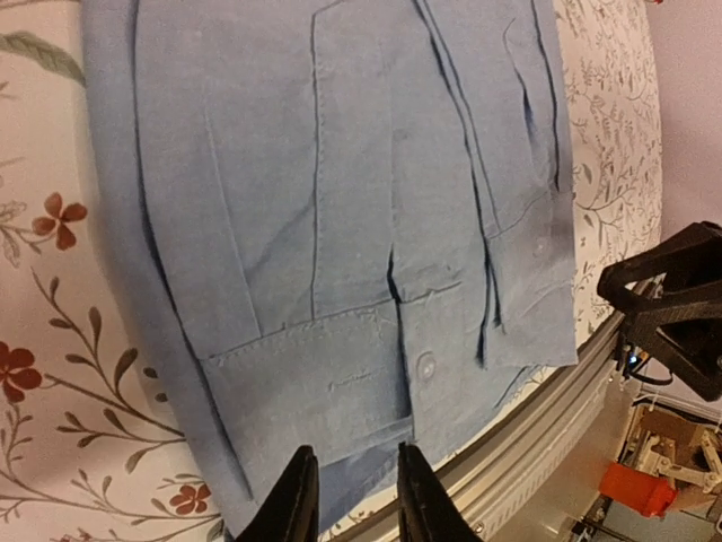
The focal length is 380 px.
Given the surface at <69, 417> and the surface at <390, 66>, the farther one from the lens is the surface at <390, 66>.
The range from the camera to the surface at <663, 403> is 58 centimetres.
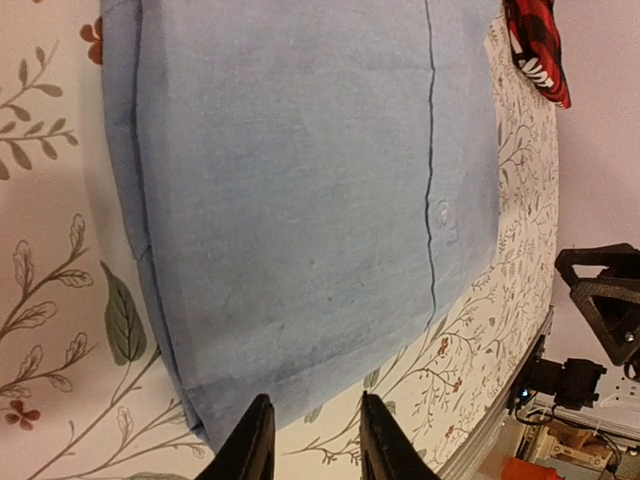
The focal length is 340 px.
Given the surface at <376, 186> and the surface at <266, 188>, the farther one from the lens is the surface at <376, 186>.
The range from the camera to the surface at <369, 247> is 16 centimetres.
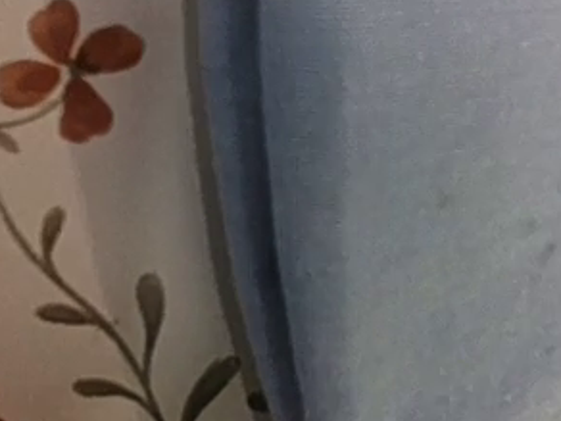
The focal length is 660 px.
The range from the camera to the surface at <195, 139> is 7 centimetres.
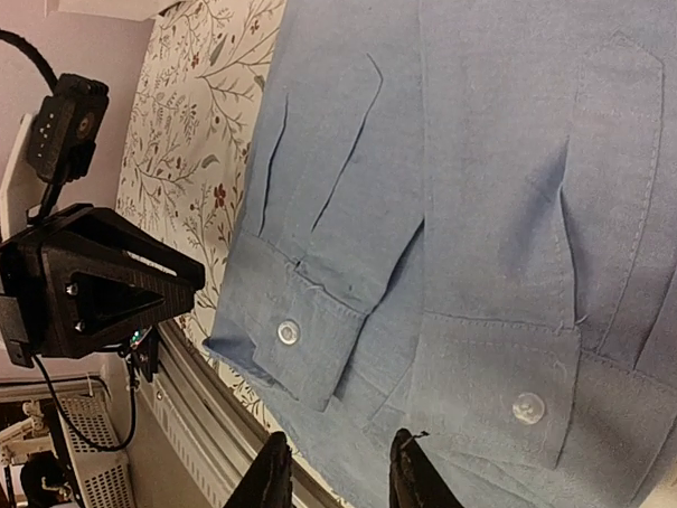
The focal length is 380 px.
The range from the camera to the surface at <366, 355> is 16 centimetres.
